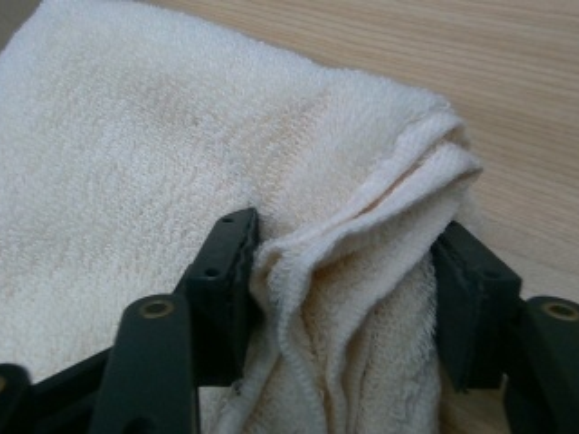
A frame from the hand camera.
pixel of the towel	x=127, y=170
